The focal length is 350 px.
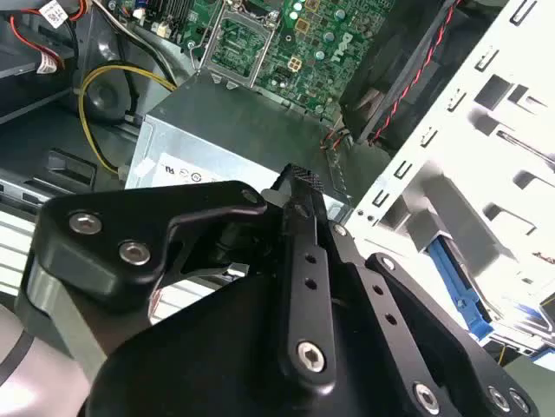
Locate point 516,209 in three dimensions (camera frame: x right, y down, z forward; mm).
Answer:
(278, 4, 393)

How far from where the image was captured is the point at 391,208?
1.249ft

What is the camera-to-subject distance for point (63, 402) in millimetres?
392

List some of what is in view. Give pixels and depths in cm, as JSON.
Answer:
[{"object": "power supply", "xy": [234, 130], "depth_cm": 24.0}]

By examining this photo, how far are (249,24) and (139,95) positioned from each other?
0.133 metres

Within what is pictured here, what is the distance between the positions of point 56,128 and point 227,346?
1.020 ft

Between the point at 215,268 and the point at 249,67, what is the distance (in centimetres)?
25.8

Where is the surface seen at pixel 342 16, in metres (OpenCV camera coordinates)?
(0.057, -0.161, 0.291)

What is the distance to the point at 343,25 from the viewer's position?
0.296m

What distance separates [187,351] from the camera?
6.4cm

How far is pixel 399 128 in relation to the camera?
0.639 ft

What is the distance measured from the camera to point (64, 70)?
0.287m

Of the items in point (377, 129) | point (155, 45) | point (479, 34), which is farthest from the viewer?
point (155, 45)

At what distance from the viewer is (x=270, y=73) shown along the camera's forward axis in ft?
1.050

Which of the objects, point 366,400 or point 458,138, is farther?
point 458,138

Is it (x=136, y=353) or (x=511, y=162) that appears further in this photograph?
(x=511, y=162)

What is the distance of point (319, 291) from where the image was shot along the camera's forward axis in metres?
0.085

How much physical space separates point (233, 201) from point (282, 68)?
244 mm
